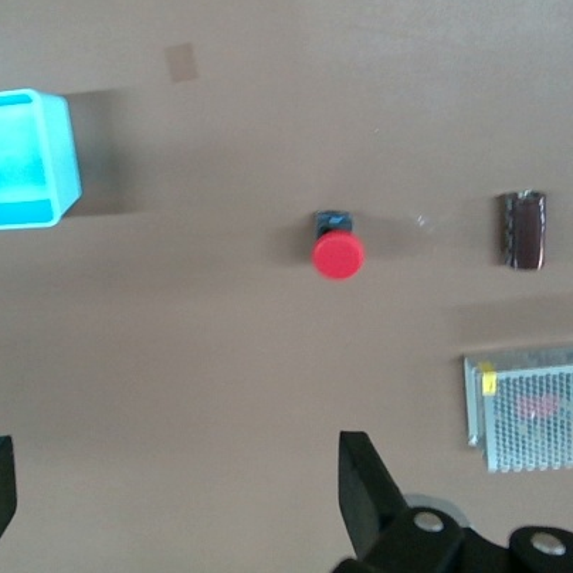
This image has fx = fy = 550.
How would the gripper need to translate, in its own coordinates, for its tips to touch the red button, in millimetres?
right by 103 millimetres, up by 28 millimetres and forward by 255 millimetres
